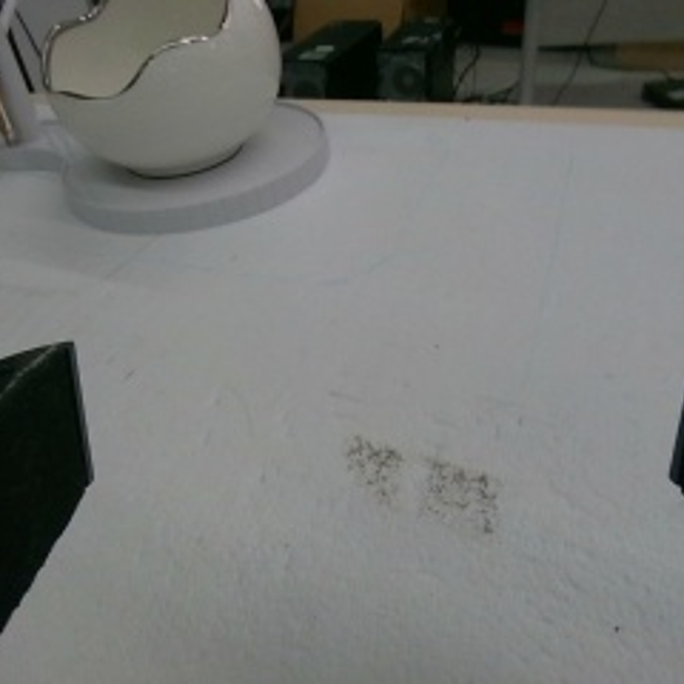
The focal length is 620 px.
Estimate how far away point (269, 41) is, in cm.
33.7
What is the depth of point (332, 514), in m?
0.189
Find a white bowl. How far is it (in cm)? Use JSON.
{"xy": [161, 64], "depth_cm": 29.7}
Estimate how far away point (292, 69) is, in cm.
160.4
